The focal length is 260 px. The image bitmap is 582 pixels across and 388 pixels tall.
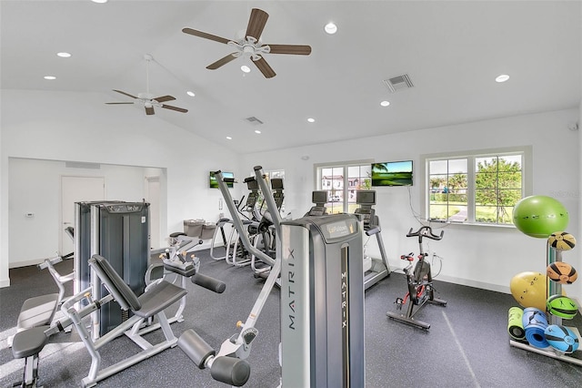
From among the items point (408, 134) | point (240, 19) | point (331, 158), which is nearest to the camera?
point (240, 19)

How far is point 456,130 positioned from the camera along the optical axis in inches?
171

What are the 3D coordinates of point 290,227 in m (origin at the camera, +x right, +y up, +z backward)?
(0.00, -0.16, -1.24)

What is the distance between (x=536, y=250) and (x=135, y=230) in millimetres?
5383

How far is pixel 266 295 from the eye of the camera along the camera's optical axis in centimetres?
202

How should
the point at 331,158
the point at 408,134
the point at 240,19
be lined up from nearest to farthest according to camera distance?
the point at 240,19 < the point at 408,134 < the point at 331,158

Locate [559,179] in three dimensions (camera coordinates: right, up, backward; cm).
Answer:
(371, 19, -358)

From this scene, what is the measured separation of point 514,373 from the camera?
222cm

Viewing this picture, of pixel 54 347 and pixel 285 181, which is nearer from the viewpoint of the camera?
pixel 54 347

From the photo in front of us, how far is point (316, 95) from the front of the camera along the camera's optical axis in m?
4.07

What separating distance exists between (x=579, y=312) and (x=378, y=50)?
4.12m

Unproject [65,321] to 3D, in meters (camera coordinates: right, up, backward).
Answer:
(-1.86, -1.05, -2.13)

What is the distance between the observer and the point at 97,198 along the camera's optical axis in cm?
631

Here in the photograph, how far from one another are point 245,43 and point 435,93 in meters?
2.68

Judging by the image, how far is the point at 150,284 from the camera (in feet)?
9.27

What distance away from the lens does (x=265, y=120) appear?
17.5 ft

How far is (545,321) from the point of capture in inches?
99.4

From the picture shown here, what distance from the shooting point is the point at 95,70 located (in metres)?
3.99

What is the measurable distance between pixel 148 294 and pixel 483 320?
3.81 metres

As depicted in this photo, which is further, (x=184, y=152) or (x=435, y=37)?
(x=184, y=152)

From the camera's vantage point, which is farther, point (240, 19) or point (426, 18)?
point (240, 19)

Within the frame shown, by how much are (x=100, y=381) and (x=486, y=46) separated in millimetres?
4672

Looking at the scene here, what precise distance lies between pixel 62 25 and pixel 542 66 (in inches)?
202
